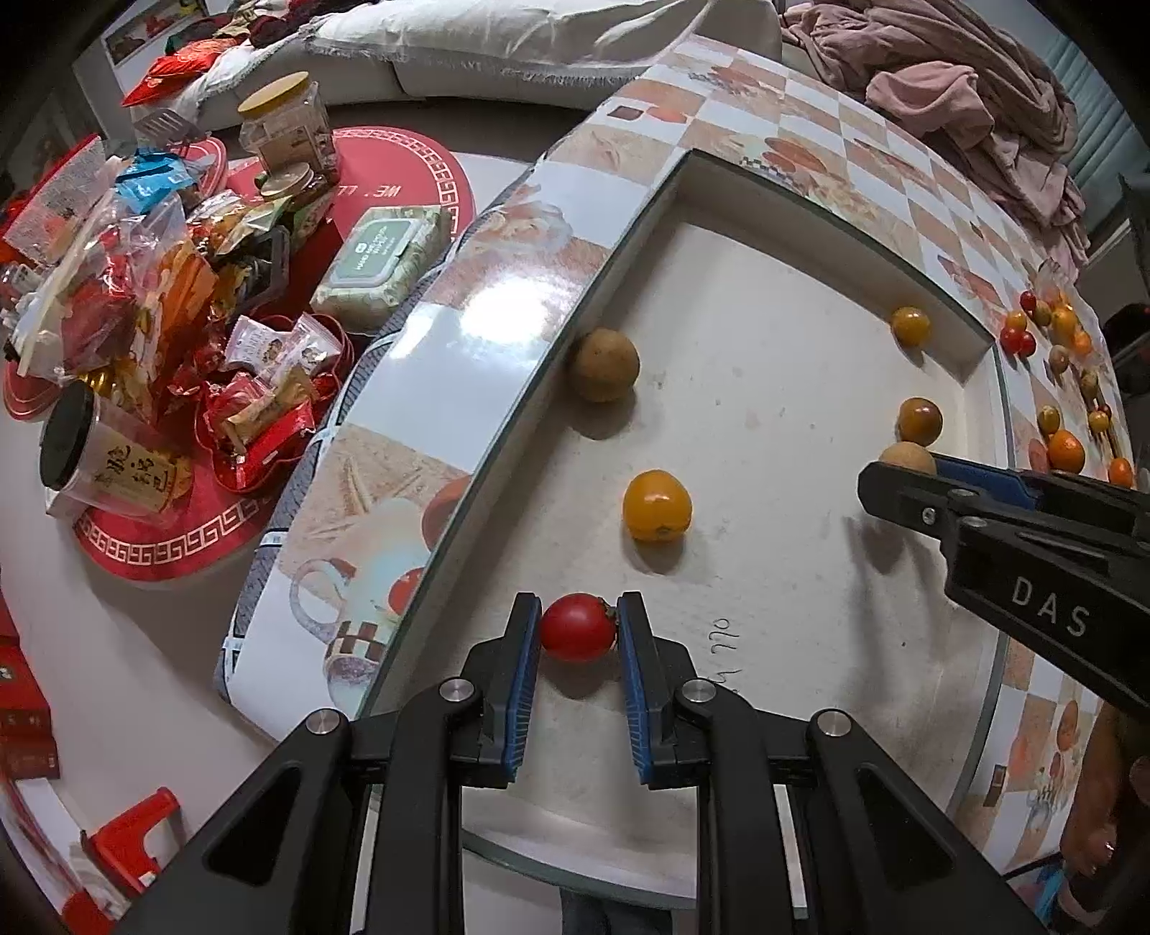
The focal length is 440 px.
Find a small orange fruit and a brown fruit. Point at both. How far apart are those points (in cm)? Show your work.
Small orange fruit: at (656, 504), depth ≈ 12.9 cm
Brown fruit: at (604, 365), depth ≈ 14.1 cm
Gap across the image ≈ 4.7 cm
Depth gap = 14.1 - 12.9 = 1.2 cm
Total distance = √(gap across the image² + depth gap²) = √(4.7² + 1.2²) = 4.9 cm
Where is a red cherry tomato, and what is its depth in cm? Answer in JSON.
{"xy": [576, 628], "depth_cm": 11.3}
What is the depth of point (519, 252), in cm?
18.2
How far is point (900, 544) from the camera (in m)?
0.151
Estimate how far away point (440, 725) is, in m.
0.066
